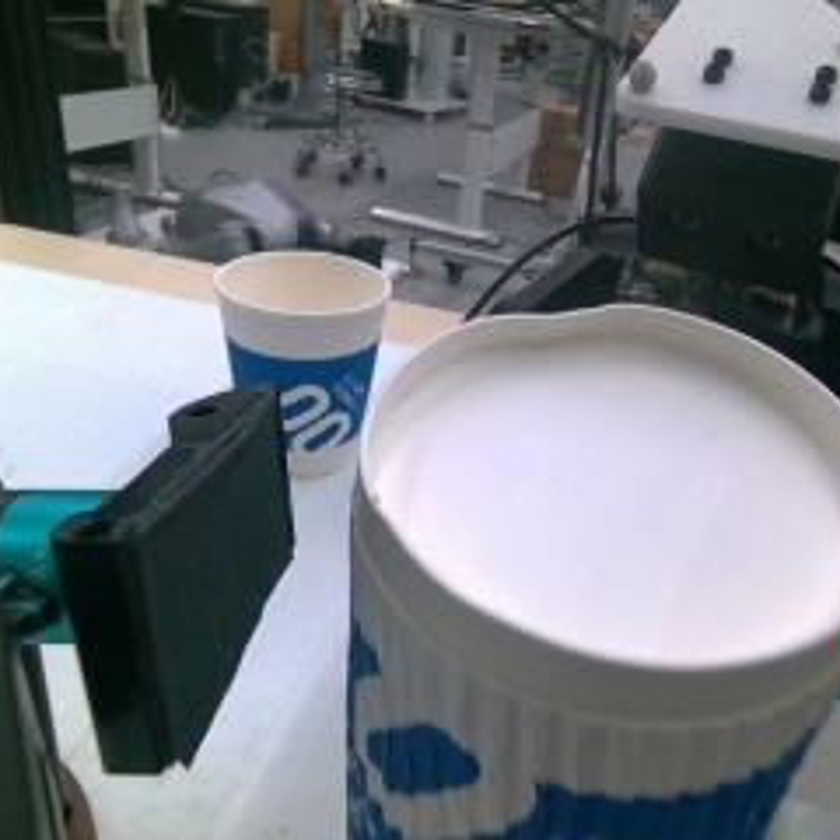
### how long the paper cup at (302,327) is? Use centimeters.
11.0

### How wide is the paper cup at (302,327), for grasping purposes? Use centimeters.
6.2

### Estimate the camera's range to the paper cup at (302,327). Use centimeters.
32.4

